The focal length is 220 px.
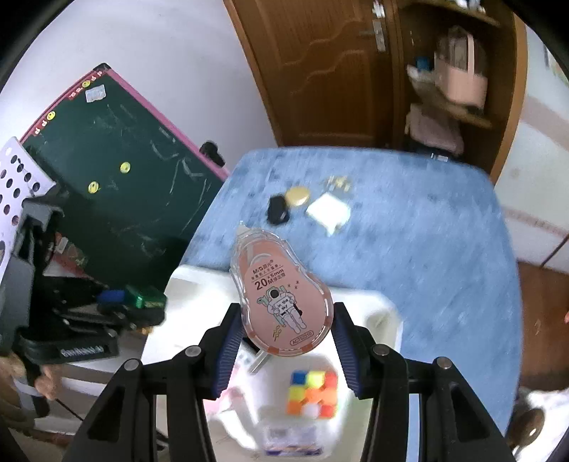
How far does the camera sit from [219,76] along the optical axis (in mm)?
897

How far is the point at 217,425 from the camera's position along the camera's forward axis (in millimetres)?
213

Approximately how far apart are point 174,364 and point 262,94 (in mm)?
1524

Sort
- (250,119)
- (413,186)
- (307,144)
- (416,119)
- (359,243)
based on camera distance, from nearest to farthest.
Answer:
(359,243) → (413,186) → (416,119) → (250,119) → (307,144)

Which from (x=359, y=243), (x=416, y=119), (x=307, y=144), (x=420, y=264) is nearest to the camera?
(x=420, y=264)

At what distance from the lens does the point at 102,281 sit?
0.383 metres

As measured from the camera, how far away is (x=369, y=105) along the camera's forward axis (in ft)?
3.578

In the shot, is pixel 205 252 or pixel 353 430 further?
pixel 205 252

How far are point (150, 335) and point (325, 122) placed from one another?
1451 millimetres

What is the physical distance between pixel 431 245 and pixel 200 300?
1.291 feet

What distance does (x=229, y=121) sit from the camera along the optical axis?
1.062 meters

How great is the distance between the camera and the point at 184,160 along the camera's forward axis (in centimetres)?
58.8

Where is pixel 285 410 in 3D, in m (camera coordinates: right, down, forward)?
(0.000, 0.230, 0.214)

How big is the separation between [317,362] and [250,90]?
4.606 ft

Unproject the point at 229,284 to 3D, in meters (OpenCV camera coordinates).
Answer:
(-0.075, 0.072, 0.288)

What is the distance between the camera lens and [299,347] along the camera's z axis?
9.2cm

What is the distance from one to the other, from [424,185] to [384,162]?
10.5cm

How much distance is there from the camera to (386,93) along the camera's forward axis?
3.213 feet

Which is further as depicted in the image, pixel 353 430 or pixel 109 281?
pixel 109 281

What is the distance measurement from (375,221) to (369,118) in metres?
1.128

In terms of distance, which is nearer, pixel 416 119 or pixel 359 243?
pixel 359 243

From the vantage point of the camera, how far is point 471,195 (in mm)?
325

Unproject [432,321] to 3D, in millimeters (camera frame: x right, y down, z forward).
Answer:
(204, 120, 232)
